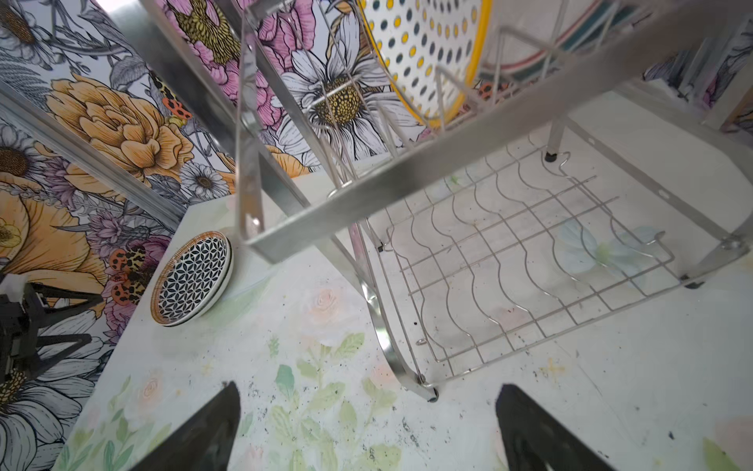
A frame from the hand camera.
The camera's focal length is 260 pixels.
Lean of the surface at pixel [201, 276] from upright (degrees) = 89
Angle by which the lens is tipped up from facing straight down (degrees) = 40
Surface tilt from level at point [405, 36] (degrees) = 46
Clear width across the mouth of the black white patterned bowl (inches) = 7.6
